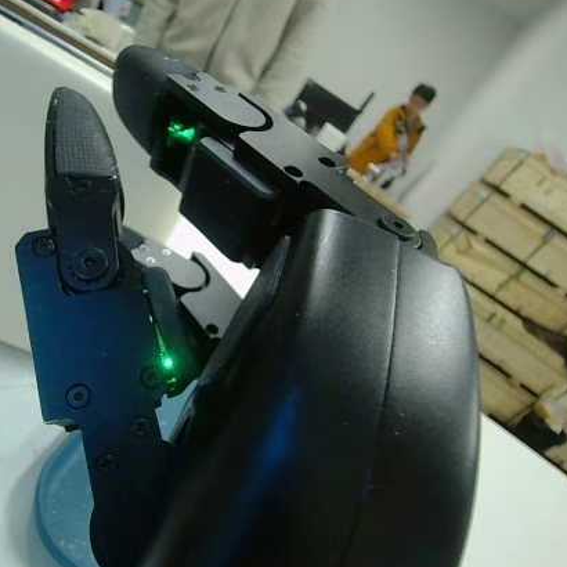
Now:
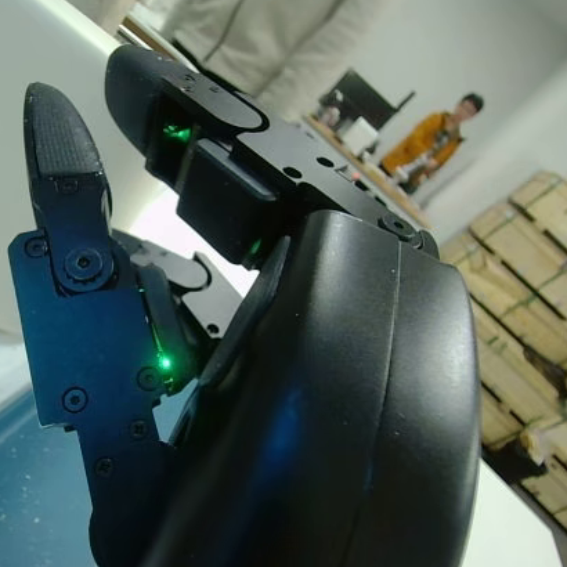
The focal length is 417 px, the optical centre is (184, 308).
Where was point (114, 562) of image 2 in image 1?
on the gripper
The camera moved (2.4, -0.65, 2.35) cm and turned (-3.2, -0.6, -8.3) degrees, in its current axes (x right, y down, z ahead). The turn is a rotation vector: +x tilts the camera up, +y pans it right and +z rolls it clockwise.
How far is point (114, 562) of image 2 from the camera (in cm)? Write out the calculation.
Match in image 1: it moves with the camera, so can't triangulate
Estimated depth ≈ 6.7 cm
